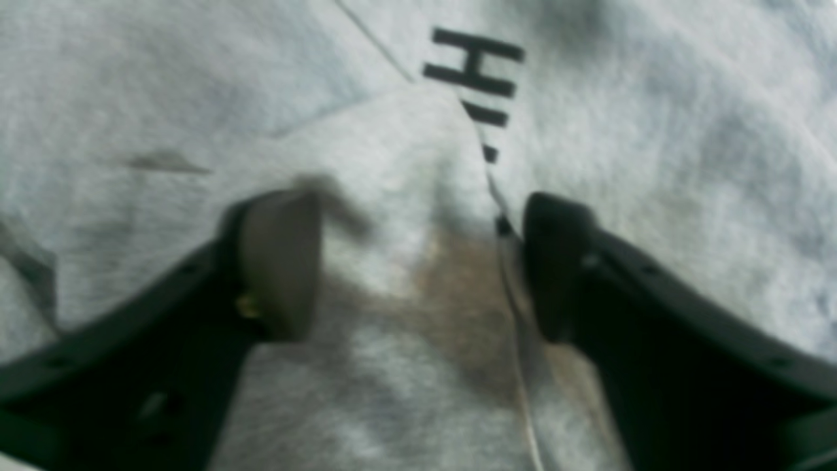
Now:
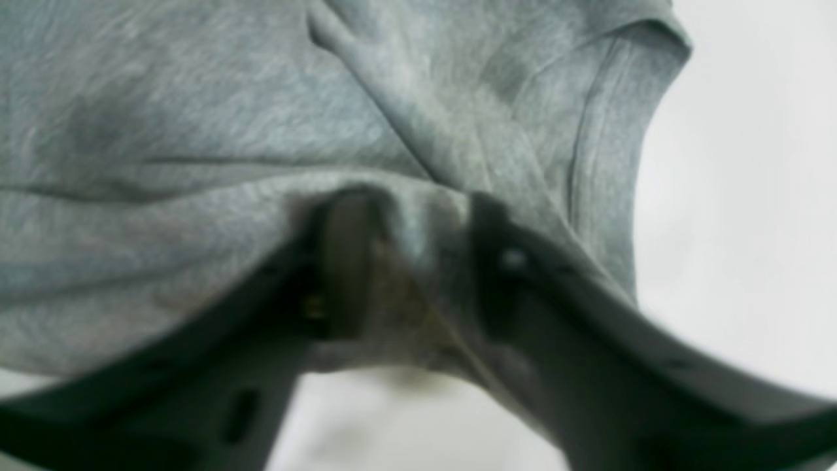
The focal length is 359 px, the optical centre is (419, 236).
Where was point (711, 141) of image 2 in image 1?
out of view
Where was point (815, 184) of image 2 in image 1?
out of view
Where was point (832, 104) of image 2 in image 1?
out of view
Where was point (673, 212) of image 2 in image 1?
out of view
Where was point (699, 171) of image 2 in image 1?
out of view
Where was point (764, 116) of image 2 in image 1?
out of view
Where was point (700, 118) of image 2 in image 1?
out of view
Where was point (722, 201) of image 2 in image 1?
out of view
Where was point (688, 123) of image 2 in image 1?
out of view
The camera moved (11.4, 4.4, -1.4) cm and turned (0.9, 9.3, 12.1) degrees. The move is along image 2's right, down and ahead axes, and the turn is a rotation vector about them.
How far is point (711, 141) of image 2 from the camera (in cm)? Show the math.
Same point in image 1: out of view, so can't triangulate
Estimated depth ≈ 17.5 cm
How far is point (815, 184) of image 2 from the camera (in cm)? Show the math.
Same point in image 1: out of view, so can't triangulate
Estimated depth ≈ 17.6 cm
